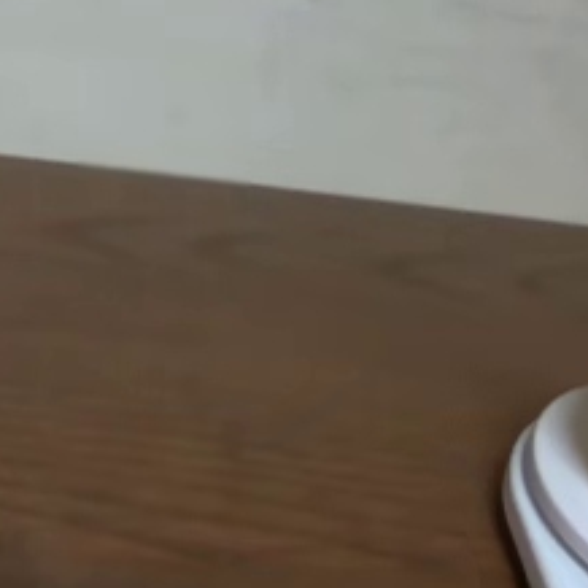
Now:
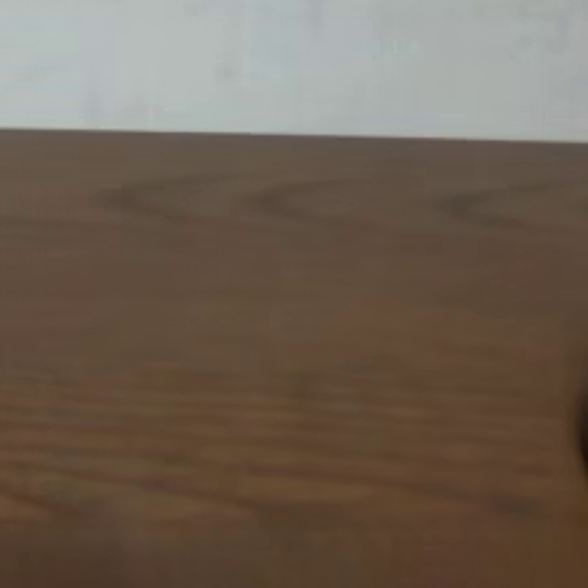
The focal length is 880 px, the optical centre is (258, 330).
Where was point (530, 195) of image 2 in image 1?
[461, 264]
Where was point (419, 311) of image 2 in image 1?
[349, 368]
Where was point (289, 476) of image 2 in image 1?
[212, 521]
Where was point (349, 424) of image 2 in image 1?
[274, 474]
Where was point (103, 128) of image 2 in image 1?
[52, 159]
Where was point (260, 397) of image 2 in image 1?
[188, 441]
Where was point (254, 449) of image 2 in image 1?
[179, 492]
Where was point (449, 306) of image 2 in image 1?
[378, 365]
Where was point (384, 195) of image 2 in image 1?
[322, 251]
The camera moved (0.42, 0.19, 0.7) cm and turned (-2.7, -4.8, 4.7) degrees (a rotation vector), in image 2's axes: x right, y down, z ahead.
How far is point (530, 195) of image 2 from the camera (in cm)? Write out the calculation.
In image 1: (461, 264)
Lens distortion: small
Without the rotation = (461, 264) rotated by (2.7, 4.8, -4.7) degrees = (534, 200)
Parallax in y = 200 - 195 = 5 px, too small to triangulate
Estimated depth ≈ 54.5 cm
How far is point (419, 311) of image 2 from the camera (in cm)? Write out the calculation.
In image 1: (349, 368)
Lens distortion: small
Without the rotation = (349, 368) rotated by (2.7, 4.8, -4.7) degrees = (425, 316)
Parallax in x = 425 - 419 = 6 px, too small to triangulate
Estimated depth ≈ 43.2 cm
